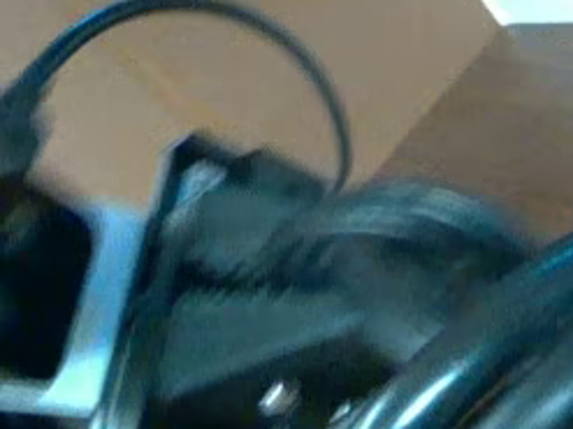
**Please compare the point at (279, 295) and the point at (462, 86) and say which is nearer to the camera.
A) the point at (462, 86)
B) the point at (279, 295)**
B) the point at (279, 295)

**How far away does the point at (376, 112) sit from the point where this was shot?
A) 726.2 cm
B) 381.3 cm
C) 105.2 cm
D) 200.3 cm**
C) 105.2 cm

**What distance separates the point at (325, 219) from the camera?
A) 126.0 cm
B) 15.7 cm
C) 31.5 cm
D) 63.0 cm**
B) 15.7 cm

**i need the depth for the point at (235, 154)
A) 8.6 cm
B) 5.3 cm
C) 22.1 cm
D) 13.7 cm**
C) 22.1 cm

**Let me know the depth of the point at (316, 214).
A) 22.8 cm
B) 46.4 cm
C) 32.6 cm
D) 16.0 cm**
D) 16.0 cm

**Where along the depth axis is the point at (418, 379), counting from the camera?
A) 10.3 cm
B) 7.1 cm**
B) 7.1 cm

